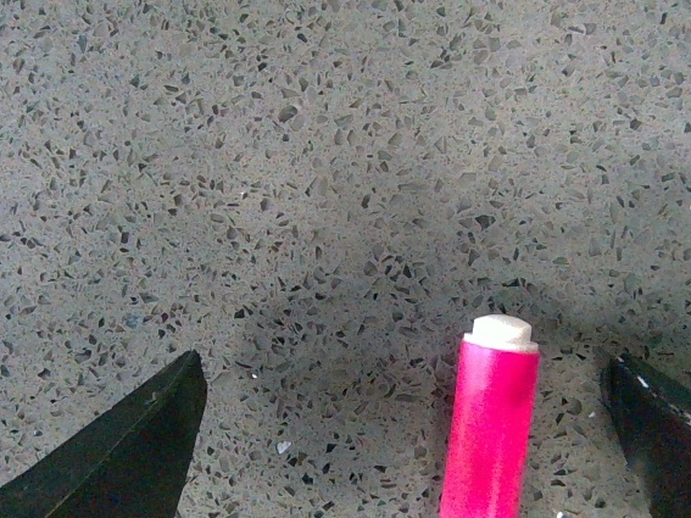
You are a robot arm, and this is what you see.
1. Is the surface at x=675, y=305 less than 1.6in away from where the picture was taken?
No
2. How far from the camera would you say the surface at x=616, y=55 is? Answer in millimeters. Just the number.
101
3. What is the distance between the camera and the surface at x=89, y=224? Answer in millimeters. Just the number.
120
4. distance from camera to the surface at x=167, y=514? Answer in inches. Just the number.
3.4
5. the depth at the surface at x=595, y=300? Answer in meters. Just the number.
0.098
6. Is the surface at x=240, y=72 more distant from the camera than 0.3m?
No
